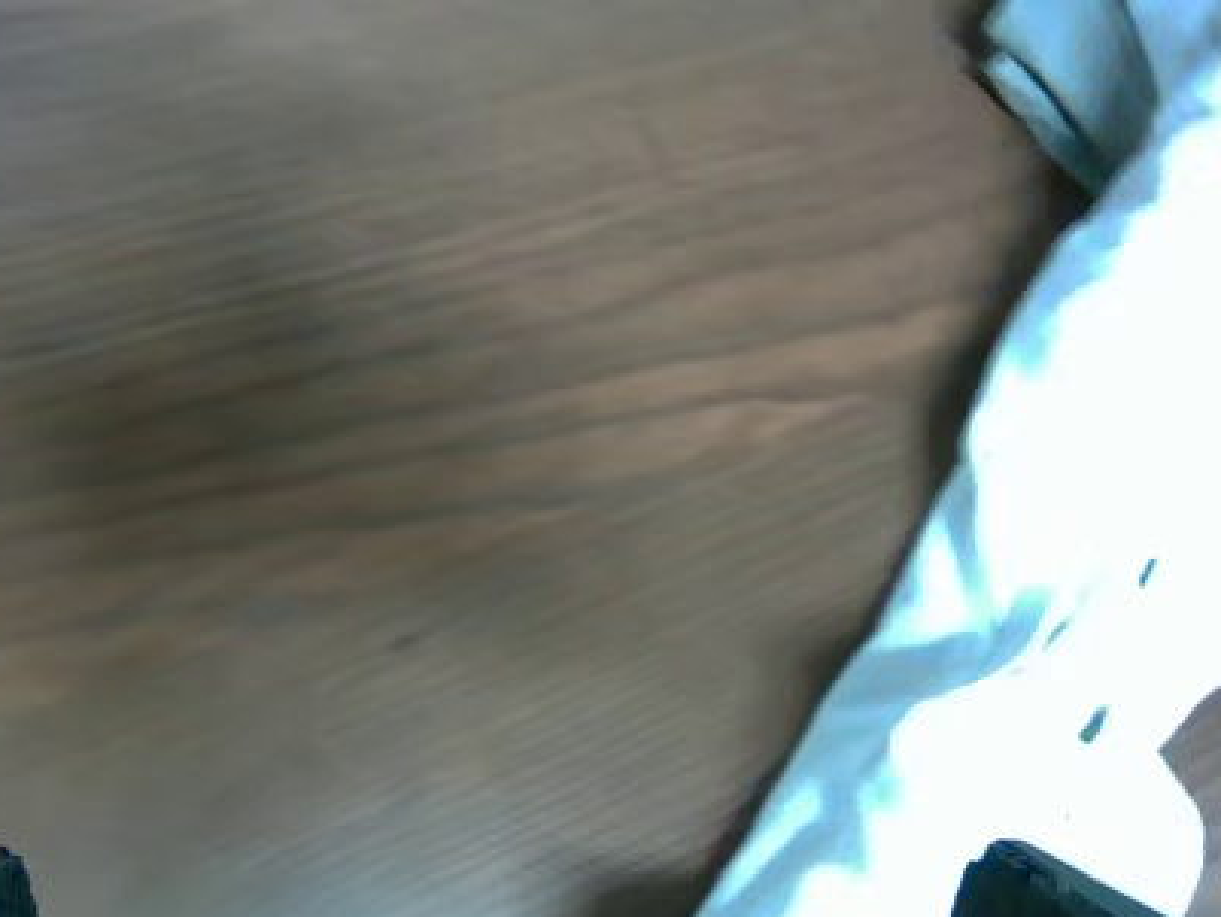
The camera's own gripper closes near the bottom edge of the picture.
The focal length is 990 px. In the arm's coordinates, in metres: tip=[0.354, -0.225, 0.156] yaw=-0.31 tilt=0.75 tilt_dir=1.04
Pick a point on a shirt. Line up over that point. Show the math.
Shirt: at (1161, 517)
Spot straight below the gripper: (363, 851)
Offset right in the picture ≈ 0.233 m
Offset up in the picture ≈ 0.097 m
Picture right, in the arm's axes = (cos(yaw), sin(yaw)) = (cos(-0.31), sin(-0.31)) = (0.952, -0.305)
Picture up, in the arm's axes = (-sin(yaw), cos(yaw)) = (0.305, 0.952)
Move = offset right × picture right + offset up × picture up = 0.233 × (0.952, -0.305) + 0.097 × (0.305, 0.952) = (0.251, 0.021) m
Goal = tip + move = (0.354, -0.225) + (0.251, 0.021) = (0.605, -0.204) m
Distance to move = √(0.251² + 0.021²) = 0.252 m
Lined up before moving (within 0.02 m)? 0.252 ≥ 0.02, so no
